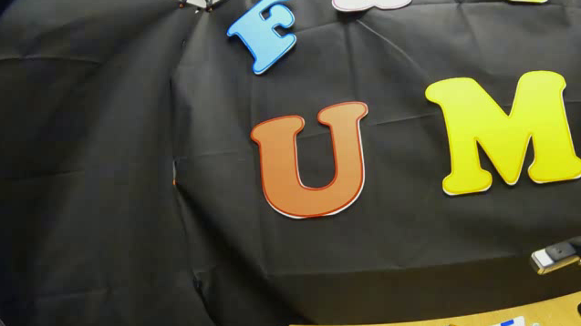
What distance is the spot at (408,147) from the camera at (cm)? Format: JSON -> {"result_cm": 63.0}
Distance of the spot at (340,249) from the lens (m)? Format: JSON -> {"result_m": 0.657}
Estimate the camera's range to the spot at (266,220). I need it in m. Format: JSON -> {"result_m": 0.747}
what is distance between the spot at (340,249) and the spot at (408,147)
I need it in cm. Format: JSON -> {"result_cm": 31.8}
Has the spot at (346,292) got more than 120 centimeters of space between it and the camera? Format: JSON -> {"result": false}
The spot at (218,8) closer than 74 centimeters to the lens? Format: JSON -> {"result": false}
